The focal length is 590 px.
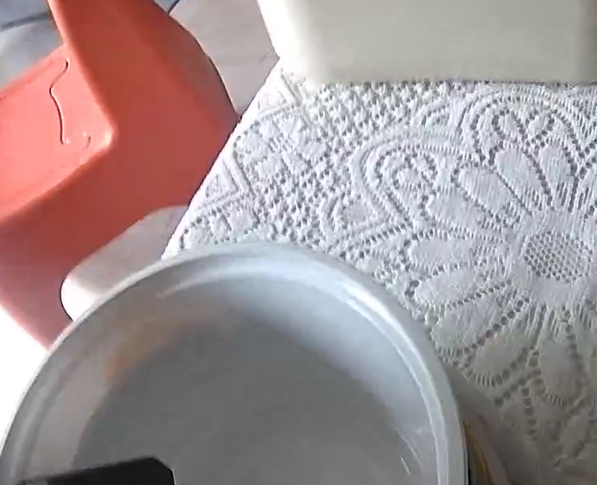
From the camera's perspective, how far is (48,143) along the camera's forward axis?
2.266 feet

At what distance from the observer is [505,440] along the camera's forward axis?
241mm

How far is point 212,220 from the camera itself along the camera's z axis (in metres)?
0.366

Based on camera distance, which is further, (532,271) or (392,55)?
(392,55)

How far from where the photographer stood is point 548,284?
27.8cm

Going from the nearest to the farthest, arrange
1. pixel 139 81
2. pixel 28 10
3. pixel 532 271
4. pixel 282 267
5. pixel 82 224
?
pixel 282 267 → pixel 532 271 → pixel 139 81 → pixel 82 224 → pixel 28 10

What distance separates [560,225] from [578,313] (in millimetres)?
52

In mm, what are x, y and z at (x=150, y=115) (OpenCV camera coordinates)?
(-159, -139, 616)

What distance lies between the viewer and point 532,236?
0.296 m

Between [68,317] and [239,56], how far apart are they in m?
0.704

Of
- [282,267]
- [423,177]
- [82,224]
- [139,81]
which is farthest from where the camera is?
[82,224]

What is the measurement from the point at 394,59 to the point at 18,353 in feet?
2.967

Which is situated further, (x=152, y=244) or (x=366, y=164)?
(x=152, y=244)

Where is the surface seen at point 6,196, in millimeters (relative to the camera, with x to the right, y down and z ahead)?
(-346, -68, 647)

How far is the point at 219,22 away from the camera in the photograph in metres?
1.309

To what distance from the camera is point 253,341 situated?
18.4 cm

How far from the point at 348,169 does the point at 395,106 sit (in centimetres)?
5.8

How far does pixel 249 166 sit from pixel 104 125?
332mm

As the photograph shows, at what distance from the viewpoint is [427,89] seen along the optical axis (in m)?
0.376

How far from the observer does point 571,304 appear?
26.8 centimetres

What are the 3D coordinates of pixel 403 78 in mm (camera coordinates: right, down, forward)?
(66, -110, 378)

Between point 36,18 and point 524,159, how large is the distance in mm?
1832
